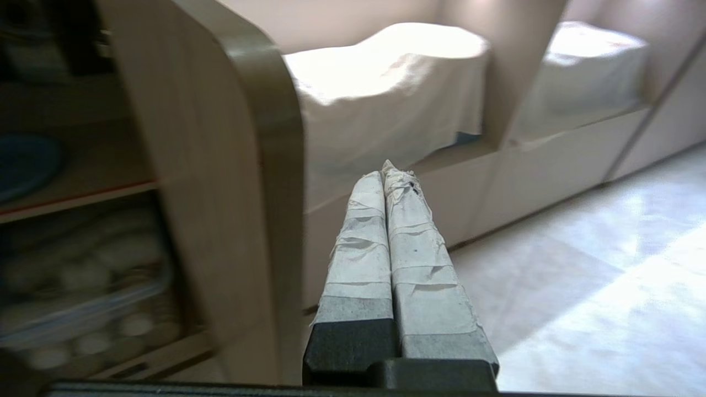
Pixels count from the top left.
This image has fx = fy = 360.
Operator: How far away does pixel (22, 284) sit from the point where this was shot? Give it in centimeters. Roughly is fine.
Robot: 70
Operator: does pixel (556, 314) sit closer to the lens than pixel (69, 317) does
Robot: no
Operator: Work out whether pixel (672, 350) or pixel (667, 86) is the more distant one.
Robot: pixel (667, 86)
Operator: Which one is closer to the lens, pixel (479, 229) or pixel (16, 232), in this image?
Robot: pixel (16, 232)
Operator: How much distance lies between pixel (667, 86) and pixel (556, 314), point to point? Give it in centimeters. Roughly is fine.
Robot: 90
